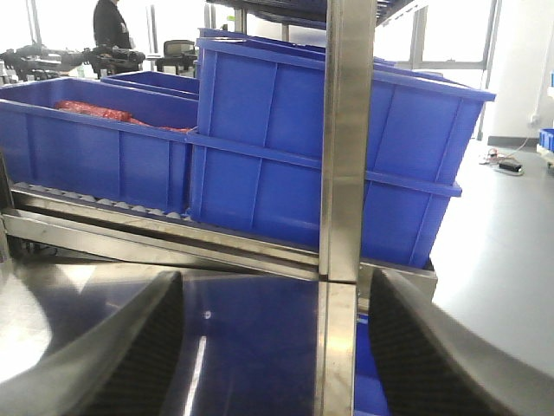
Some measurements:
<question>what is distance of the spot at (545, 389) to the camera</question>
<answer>66 mm.</answer>
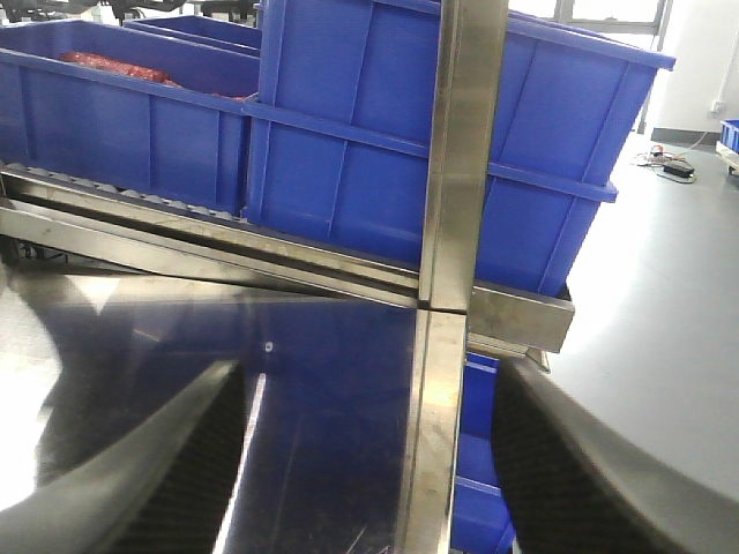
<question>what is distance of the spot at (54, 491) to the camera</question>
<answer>70 mm.</answer>
